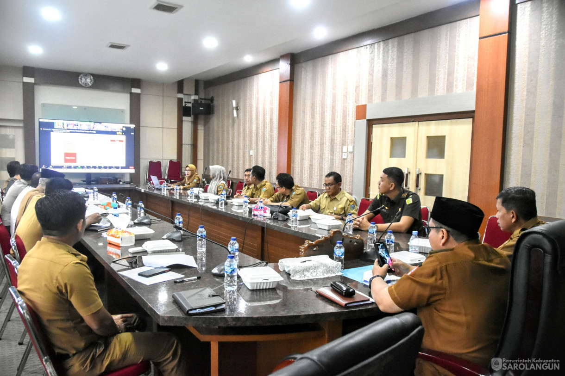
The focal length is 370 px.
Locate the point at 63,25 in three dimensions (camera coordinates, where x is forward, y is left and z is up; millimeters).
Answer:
(4906, 2868, 2130)

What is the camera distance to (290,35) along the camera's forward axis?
5199mm

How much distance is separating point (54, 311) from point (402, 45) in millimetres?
4903

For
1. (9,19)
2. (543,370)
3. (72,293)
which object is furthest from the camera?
(9,19)

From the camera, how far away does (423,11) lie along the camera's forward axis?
464 centimetres

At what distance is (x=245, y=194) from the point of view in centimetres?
555

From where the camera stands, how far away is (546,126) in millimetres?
3676

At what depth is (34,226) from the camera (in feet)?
8.05

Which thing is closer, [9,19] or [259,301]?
[259,301]

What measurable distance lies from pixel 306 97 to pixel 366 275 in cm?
502

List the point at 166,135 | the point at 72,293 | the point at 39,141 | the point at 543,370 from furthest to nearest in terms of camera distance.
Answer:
the point at 166,135
the point at 39,141
the point at 72,293
the point at 543,370

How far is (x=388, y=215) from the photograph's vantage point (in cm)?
342

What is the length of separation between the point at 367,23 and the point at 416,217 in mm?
3161

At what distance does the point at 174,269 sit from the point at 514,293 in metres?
1.52

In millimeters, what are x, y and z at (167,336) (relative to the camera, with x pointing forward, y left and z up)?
(1626, 498, -646)

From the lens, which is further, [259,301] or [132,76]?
[132,76]

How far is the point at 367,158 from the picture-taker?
17.8ft

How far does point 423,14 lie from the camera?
470 centimetres

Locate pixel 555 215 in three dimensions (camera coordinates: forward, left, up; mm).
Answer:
(3650, -2662, -271)

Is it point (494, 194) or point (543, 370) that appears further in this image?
point (494, 194)

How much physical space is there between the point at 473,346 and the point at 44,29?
608 centimetres

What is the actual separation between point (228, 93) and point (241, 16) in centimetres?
421

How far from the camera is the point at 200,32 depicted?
16.7ft
